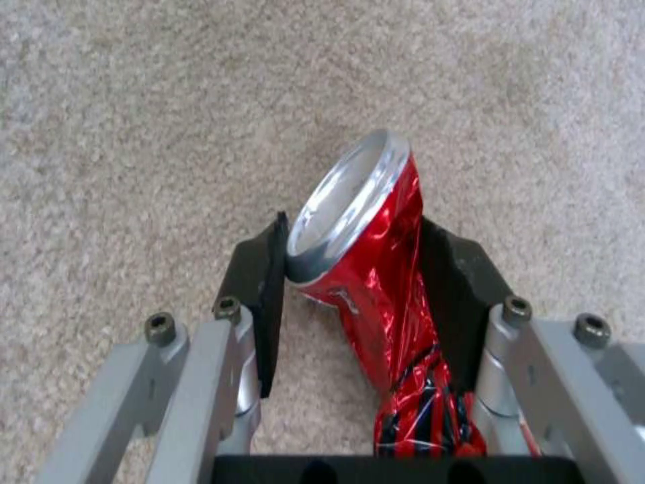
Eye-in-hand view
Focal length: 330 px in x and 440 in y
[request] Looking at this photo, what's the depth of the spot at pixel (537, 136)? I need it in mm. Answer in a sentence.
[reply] The distance between the camera and the spot at pixel (537, 136) comes out to 220 millimetres.
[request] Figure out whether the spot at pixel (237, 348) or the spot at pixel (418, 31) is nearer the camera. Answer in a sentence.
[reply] Looking at the spot at pixel (418, 31) and the spot at pixel (237, 348), what sits nearer the lens is the spot at pixel (237, 348).
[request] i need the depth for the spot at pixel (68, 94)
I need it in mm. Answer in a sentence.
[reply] The spot at pixel (68, 94) is at a depth of 129 millimetres.
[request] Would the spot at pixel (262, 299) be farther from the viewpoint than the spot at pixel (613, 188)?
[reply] no
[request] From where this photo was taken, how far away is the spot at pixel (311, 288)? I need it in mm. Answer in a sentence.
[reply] The picture puts the spot at pixel (311, 288) at a depth of 119 millimetres.
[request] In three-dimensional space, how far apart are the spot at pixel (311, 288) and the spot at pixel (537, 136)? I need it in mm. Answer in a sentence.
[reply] The real-world distance between the spot at pixel (311, 288) and the spot at pixel (537, 136) is approximately 191 millimetres.
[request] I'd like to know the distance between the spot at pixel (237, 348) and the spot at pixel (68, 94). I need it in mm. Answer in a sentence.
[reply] The spot at pixel (237, 348) and the spot at pixel (68, 94) are 113 millimetres apart.
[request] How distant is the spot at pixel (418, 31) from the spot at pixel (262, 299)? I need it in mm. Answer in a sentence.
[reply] Going straight from the spot at pixel (262, 299) to the spot at pixel (418, 31) covers 163 millimetres.
